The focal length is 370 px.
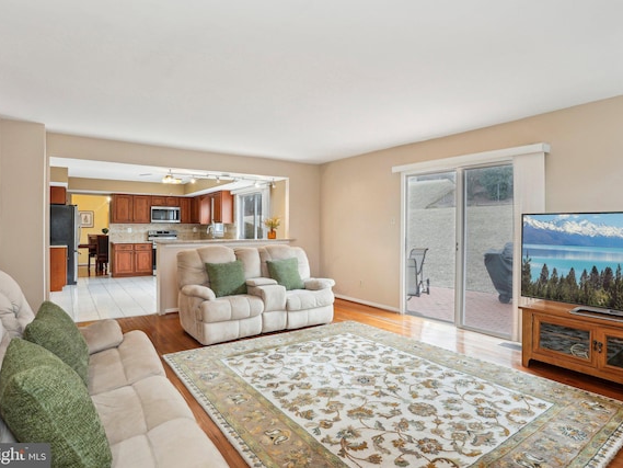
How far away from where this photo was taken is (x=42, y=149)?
446 centimetres

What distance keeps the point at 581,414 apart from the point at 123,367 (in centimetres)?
302

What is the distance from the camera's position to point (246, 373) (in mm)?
3289

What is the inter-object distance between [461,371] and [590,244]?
1.58 m

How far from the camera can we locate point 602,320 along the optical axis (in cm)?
297

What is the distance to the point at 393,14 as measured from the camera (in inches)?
83.3

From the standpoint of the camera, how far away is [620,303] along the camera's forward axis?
300 cm

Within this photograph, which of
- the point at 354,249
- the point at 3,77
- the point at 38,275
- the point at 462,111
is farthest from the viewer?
the point at 354,249

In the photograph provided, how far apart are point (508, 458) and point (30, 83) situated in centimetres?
447

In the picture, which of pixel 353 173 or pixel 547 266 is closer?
pixel 547 266

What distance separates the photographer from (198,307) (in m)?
4.20

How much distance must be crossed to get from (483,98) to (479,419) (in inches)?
106

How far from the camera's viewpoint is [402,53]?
257cm

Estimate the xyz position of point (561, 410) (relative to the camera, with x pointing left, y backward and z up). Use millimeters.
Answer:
(-1750, -2556, -1235)

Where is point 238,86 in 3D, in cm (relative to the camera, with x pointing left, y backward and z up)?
(63, -324, 127)

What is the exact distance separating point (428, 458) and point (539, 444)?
71cm

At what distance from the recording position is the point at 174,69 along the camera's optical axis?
2936 mm

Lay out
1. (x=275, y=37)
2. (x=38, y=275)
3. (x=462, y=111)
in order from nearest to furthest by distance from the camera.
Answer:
(x=275, y=37)
(x=462, y=111)
(x=38, y=275)

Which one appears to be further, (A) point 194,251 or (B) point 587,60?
(A) point 194,251

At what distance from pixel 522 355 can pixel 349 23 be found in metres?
3.21

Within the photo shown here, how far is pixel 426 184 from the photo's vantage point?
5220 millimetres

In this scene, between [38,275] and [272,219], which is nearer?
[38,275]

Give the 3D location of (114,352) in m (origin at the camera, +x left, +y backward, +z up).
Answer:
(1.31, -2.54, -0.79)
